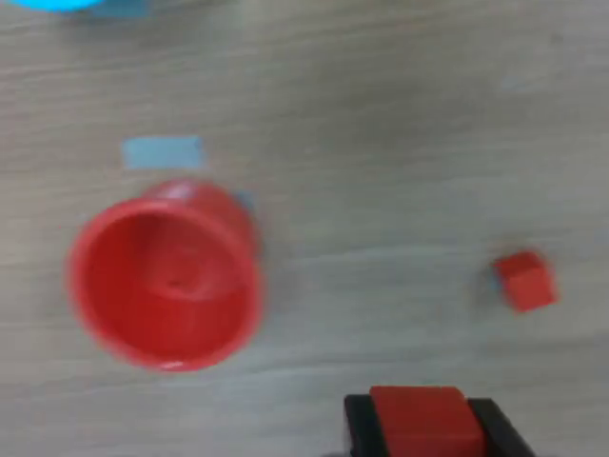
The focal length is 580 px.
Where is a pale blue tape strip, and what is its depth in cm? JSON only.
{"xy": [147, 151], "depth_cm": 33.7}
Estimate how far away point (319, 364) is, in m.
0.39
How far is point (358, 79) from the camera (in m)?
0.32
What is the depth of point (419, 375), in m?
0.39
